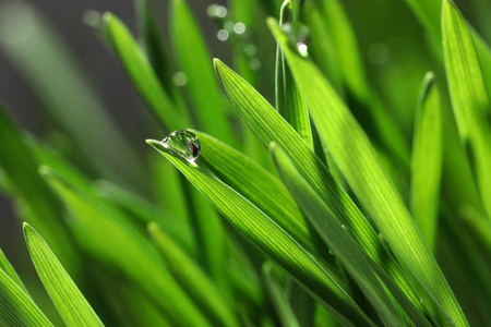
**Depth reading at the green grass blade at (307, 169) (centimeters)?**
8.5 cm.

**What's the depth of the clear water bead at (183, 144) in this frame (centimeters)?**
9.4 cm.

